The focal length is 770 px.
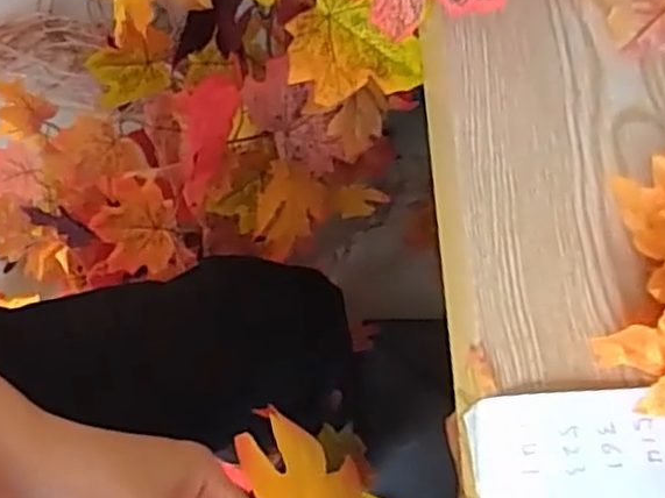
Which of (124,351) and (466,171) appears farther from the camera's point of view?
(124,351)

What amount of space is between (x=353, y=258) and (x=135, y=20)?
0.647 meters

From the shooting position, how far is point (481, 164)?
39.5 cm

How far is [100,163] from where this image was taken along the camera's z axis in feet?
2.567

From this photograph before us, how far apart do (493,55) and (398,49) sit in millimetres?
63

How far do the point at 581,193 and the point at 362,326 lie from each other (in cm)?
71.3

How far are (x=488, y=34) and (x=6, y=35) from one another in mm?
1016

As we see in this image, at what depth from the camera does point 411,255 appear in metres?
1.219

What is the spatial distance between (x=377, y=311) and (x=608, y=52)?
2.448 feet

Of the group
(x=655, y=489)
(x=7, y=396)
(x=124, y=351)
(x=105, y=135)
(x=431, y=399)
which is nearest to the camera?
(x=7, y=396)

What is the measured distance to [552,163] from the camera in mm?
401

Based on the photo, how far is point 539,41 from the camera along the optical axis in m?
0.433

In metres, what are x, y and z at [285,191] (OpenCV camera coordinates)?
(-0.039, -0.046, 0.613)

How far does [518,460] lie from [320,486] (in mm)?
113

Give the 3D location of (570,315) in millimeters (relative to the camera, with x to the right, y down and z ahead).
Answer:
(105, 31, 371)

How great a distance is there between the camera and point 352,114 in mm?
544

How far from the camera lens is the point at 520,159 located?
0.399m

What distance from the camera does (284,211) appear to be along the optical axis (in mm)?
621

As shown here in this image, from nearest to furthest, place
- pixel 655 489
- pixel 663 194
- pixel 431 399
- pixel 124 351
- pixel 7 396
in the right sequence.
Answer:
1. pixel 7 396
2. pixel 655 489
3. pixel 663 194
4. pixel 124 351
5. pixel 431 399

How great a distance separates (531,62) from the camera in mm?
426

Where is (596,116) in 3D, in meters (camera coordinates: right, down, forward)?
(0.130, -0.066, 0.418)

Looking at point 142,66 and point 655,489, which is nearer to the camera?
point 655,489

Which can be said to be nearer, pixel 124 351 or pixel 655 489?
pixel 655 489
